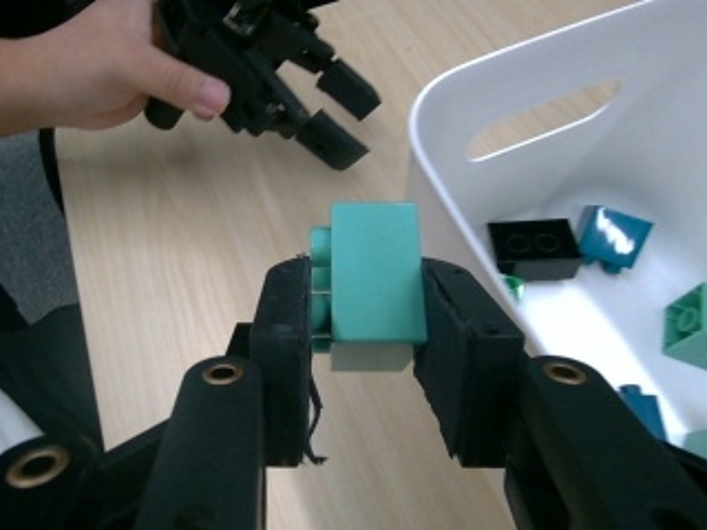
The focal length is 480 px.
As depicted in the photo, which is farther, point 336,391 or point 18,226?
point 18,226

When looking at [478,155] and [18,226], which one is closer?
[478,155]

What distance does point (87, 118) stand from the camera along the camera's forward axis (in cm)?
26.9

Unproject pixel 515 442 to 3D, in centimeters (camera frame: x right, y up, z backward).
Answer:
(2.5, -2.8, -7.6)

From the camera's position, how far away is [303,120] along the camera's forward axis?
0.860 ft

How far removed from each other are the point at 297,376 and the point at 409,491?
0.201 m

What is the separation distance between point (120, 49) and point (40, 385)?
24.1 cm

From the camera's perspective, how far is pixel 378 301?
0.098m

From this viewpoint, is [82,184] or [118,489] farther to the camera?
[82,184]

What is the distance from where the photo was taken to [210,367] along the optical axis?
0.231ft

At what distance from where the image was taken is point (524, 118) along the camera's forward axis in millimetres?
372

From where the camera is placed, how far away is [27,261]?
1.013 metres

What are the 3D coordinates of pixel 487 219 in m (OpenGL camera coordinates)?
(0.080, 0.027, -0.294)

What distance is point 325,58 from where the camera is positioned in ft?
0.990

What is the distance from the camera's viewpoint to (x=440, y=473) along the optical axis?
9.83 inches

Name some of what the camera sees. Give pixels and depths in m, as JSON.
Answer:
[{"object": "black brick", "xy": [535, 246], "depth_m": 0.283}, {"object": "teal brick", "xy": [370, 290], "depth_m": 0.099}, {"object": "blue brick", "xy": [615, 237], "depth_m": 0.286}]

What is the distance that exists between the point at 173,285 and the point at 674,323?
0.973 ft

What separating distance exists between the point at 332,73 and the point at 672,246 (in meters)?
0.229
